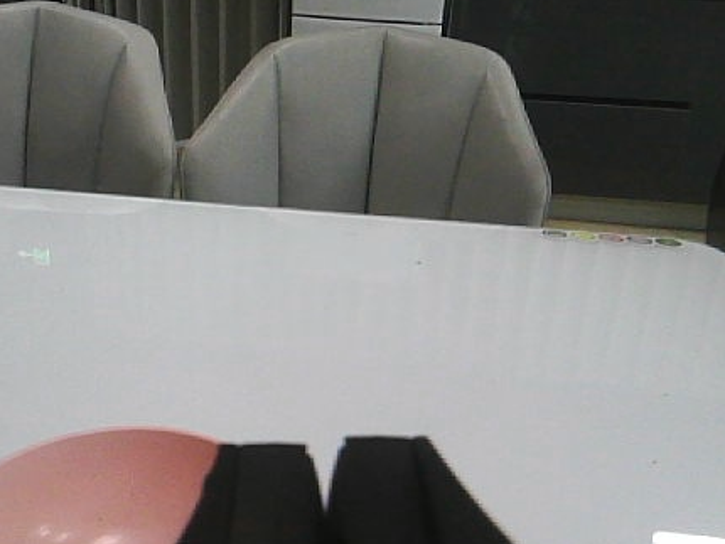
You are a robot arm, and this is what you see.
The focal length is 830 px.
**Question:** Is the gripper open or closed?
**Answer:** Slightly open

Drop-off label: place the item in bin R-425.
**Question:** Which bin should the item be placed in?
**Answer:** The item should go in bin R-425.

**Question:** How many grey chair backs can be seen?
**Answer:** Two

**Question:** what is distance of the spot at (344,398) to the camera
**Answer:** The camera is 52.9 centimeters from the spot at (344,398).

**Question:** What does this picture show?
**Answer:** A white table with a smooth pink object and dark gripper fingers at the near edge, and grey padded chairs on the far side.

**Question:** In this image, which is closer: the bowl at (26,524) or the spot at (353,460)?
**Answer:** That's the spot at (353,460).

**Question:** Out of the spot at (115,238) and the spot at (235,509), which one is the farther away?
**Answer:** The spot at (115,238) is further away.

